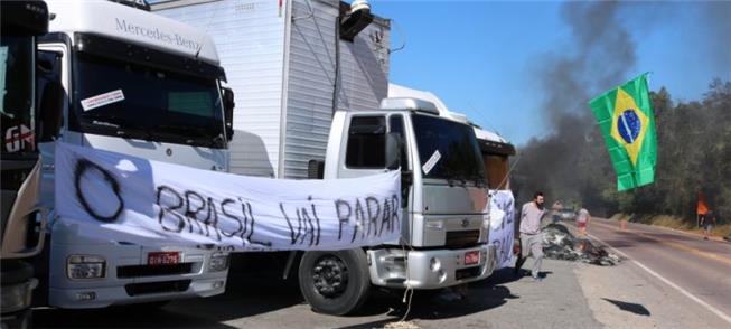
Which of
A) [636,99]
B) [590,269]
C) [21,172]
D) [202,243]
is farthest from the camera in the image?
[590,269]

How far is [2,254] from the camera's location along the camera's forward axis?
3844 millimetres

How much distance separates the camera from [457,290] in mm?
8797

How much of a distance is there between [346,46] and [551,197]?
16407mm

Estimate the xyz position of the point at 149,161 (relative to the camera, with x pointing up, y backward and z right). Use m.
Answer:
(0.02, -5.30, -1.72)

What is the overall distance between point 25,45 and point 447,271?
4.86 m

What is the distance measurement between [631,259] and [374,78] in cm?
1225

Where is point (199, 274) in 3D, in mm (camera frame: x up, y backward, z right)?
(-1052, -6355, -1581)

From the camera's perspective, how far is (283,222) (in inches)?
241

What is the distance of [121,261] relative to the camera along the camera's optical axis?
561 cm

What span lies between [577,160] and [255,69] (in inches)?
676

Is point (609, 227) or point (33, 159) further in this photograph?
point (609, 227)

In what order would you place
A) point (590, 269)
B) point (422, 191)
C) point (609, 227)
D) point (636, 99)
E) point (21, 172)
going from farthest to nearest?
point (609, 227) > point (590, 269) > point (636, 99) > point (422, 191) > point (21, 172)

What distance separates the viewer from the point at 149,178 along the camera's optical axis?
523cm

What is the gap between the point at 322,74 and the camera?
8.82 m

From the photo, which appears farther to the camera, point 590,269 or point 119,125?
point 590,269

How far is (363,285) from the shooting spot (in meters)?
7.38

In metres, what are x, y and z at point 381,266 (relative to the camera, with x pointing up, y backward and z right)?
(-1.14, -7.42, 0.17)

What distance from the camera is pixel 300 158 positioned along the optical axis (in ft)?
27.4

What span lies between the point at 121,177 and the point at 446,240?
3.86 m

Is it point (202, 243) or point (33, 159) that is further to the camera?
point (202, 243)

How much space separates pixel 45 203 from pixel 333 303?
139 inches

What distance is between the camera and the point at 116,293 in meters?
5.58
